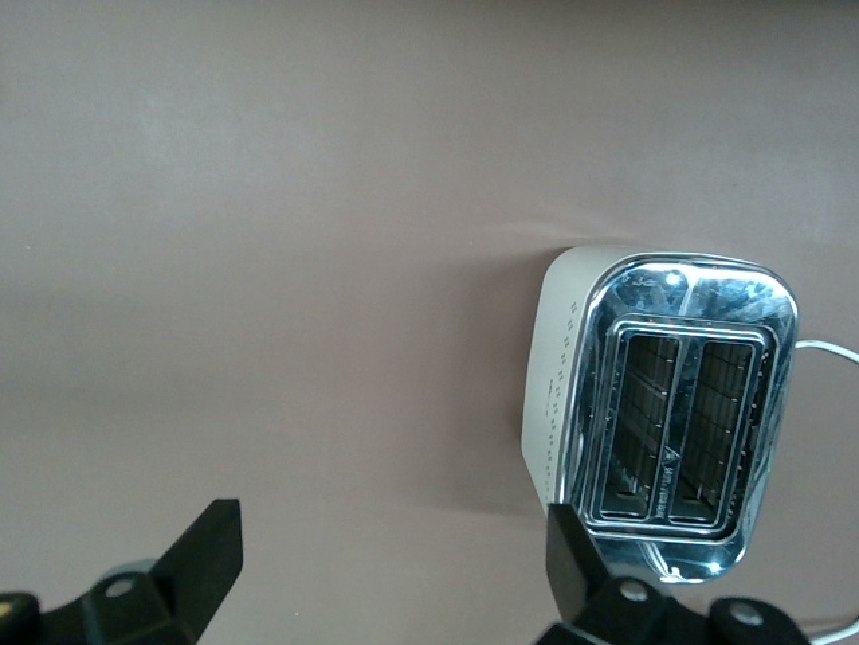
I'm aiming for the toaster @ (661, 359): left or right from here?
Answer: Right
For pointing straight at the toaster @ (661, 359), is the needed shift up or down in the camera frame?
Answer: Up
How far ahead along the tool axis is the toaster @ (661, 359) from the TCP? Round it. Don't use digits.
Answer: Twenty-one centimetres
